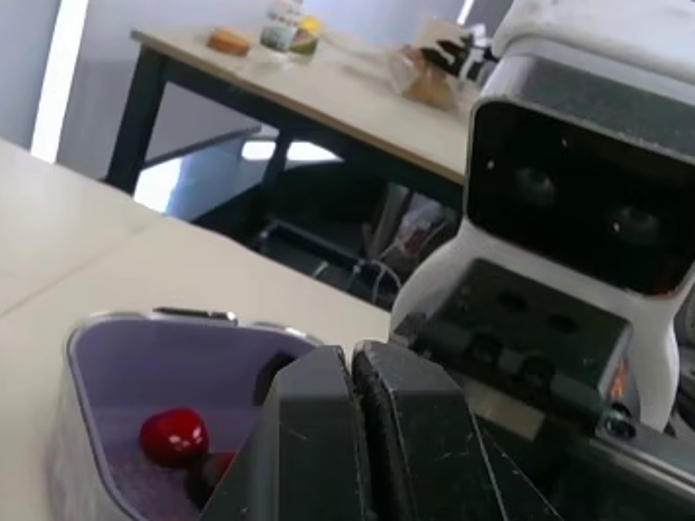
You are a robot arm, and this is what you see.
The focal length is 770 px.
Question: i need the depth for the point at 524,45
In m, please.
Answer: 0.126 m

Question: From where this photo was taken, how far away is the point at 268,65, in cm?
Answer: 134.9 cm

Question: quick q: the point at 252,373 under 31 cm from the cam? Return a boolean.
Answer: false

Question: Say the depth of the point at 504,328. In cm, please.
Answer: 14.4 cm

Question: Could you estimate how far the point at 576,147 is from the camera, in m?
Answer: 0.124 m

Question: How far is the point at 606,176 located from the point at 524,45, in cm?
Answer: 2.4 cm

